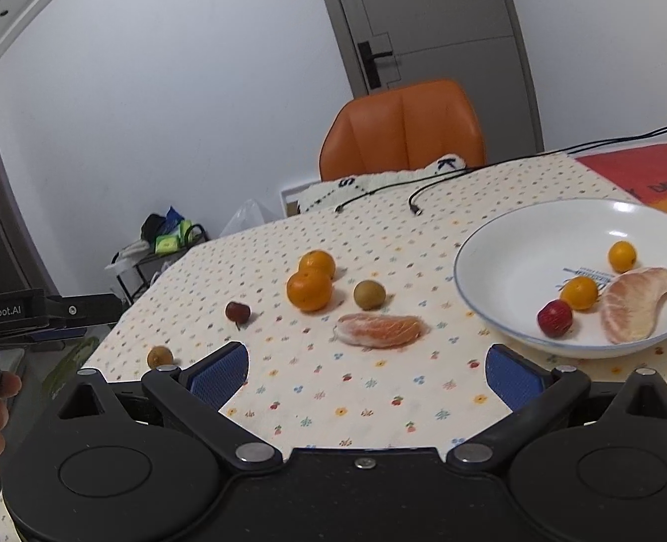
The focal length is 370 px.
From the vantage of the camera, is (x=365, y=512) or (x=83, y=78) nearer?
(x=365, y=512)

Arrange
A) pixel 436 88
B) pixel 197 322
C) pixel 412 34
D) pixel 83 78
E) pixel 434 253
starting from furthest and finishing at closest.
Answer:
pixel 83 78 > pixel 412 34 > pixel 436 88 > pixel 197 322 > pixel 434 253

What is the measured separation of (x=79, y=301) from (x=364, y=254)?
31.2 centimetres

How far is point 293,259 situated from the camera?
1.609 feet

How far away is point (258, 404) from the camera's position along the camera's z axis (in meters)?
0.27

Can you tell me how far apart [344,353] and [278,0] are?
5.967 ft

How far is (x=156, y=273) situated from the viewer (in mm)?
1885

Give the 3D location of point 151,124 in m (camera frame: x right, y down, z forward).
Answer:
(-1.041, -0.804, 1.802)

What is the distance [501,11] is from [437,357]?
6.058 feet

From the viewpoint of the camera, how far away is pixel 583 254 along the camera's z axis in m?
0.27

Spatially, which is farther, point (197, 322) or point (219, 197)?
point (219, 197)

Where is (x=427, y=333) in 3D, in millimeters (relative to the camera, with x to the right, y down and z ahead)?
(71, 48, 277)

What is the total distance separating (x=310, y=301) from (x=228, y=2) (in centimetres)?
184.2

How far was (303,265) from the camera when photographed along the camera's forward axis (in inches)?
15.62

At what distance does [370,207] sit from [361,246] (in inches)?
5.73

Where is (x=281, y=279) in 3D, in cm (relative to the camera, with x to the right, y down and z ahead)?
(-6.3, 1.1, 44.8)

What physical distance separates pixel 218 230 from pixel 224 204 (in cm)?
16.8

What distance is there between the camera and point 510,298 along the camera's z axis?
0.27m

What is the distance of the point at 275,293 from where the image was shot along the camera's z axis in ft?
1.38

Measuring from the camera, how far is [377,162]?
1.03 m

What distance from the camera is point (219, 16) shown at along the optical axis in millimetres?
1501

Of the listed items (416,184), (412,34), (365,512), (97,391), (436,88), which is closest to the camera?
(365,512)
